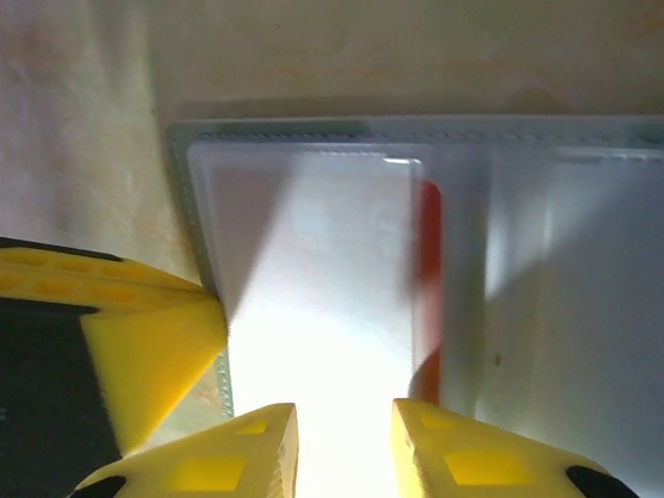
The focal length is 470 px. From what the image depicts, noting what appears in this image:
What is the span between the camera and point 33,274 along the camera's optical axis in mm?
110

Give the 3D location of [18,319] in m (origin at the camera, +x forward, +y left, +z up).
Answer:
(0.091, 0.061, -0.014)

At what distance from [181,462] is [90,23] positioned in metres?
0.124

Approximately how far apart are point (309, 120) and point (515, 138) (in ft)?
0.139

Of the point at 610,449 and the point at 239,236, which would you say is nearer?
the point at 610,449

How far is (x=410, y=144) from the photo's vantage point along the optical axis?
0.083m

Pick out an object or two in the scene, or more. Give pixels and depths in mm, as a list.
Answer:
- red credit card (428,265): 87 mm
- glossy white sleeve (310,278): 106 mm

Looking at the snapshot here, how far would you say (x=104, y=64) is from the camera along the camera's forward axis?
0.439 feet

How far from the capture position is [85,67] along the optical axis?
14.0cm

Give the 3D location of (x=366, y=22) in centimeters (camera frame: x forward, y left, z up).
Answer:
(8.2, -0.6, 4.1)

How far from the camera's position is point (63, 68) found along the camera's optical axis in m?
0.148

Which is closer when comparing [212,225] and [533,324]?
[533,324]

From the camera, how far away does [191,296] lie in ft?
0.402

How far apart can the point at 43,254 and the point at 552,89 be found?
126 mm

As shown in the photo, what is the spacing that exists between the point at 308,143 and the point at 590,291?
0.059m

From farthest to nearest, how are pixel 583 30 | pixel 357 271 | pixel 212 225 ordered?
pixel 212 225
pixel 357 271
pixel 583 30

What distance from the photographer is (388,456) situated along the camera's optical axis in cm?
11.3

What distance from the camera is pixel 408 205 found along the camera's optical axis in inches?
3.38
